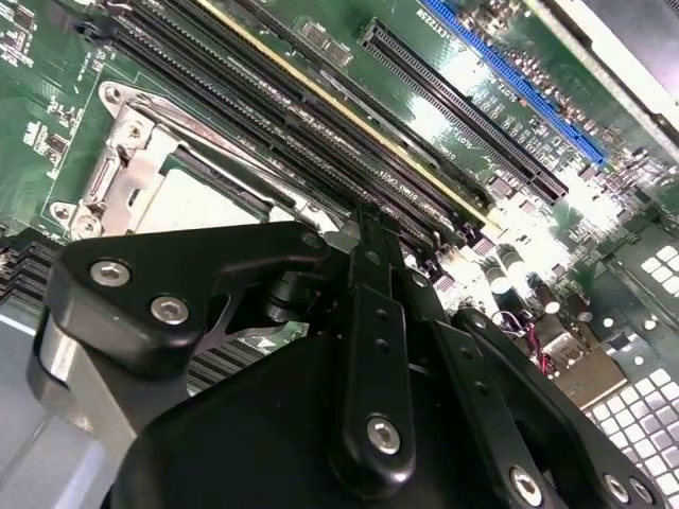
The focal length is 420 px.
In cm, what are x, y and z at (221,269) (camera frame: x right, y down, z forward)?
(-2.5, 0.4, 9.0)

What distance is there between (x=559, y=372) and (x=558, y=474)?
113 mm

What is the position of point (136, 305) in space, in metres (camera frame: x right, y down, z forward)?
(-0.034, 0.009, 0.071)

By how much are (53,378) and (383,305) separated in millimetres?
68

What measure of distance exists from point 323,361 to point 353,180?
8.7 centimetres

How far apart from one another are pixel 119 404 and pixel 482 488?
0.06 meters

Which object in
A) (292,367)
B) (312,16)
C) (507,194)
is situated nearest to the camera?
(292,367)

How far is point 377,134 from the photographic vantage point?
14.7 cm

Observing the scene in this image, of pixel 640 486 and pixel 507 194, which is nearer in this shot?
pixel 640 486

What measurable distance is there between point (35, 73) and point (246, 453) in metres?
0.15

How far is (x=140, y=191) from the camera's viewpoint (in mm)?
155

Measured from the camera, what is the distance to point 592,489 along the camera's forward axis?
0.250 feet

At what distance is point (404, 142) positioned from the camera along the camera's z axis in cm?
14.9

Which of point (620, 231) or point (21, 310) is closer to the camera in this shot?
point (620, 231)

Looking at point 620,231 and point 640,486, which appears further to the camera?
point 620,231

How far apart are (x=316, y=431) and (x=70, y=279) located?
0.158ft

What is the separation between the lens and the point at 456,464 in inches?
2.88

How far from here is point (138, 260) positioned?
80 mm

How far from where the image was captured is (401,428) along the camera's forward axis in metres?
0.07

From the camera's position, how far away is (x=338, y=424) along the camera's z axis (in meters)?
0.07

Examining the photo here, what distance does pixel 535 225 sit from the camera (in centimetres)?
16.6

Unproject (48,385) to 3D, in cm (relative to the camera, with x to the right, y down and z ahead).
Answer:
(-5.5, 2.6, 7.9)

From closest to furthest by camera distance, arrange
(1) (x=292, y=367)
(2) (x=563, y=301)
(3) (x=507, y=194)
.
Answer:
(1) (x=292, y=367) → (3) (x=507, y=194) → (2) (x=563, y=301)
